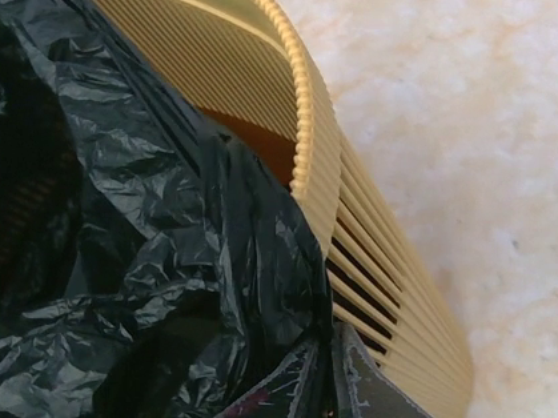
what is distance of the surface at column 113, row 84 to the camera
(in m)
Roughly 0.168 m

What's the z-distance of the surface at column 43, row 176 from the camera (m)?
Roughly 0.277 m

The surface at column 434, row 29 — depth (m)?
Roughly 0.499 m

